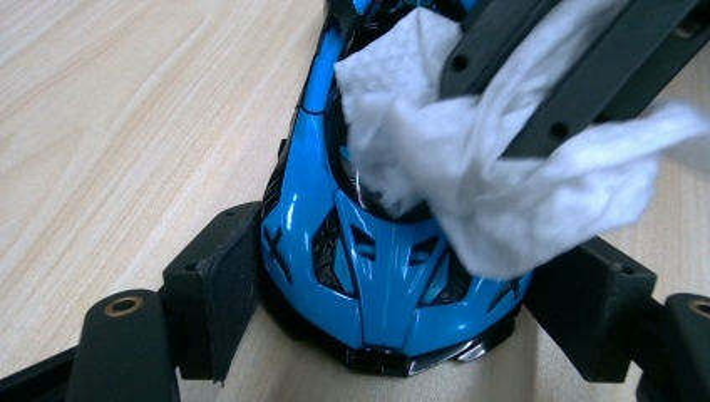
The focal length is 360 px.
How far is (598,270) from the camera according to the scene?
64 mm

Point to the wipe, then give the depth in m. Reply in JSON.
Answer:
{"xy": [468, 176], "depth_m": 0.067}

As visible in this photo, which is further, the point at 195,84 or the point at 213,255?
the point at 195,84

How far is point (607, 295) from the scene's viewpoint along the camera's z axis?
0.062 metres

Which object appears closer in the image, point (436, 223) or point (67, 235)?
point (436, 223)

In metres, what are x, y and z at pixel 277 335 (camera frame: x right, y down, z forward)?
(-0.021, 0.036, 0.097)

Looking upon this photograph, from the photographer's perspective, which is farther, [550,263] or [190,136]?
[190,136]

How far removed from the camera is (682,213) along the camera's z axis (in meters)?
0.115

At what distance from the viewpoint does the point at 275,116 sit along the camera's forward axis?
0.134 meters

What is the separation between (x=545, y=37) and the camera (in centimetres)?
6.5

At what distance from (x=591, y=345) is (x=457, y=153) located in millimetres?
43

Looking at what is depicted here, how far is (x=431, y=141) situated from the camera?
0.068m

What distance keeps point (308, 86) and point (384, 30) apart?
2.6 cm

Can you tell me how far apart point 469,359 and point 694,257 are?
0.081 m

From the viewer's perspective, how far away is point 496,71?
0.211 ft

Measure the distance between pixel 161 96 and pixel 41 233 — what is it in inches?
2.44

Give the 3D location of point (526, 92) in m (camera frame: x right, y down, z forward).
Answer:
(0.031, -0.019, 0.065)

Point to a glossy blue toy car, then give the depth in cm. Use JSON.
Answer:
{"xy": [310, 168], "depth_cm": 8.4}

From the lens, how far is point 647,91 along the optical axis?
0.211 ft
